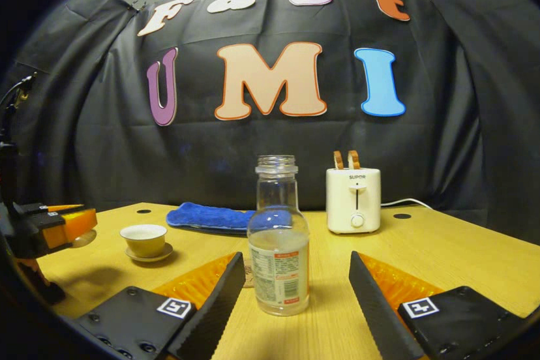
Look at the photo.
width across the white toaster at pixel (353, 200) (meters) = 0.133
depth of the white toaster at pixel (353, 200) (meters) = 0.472
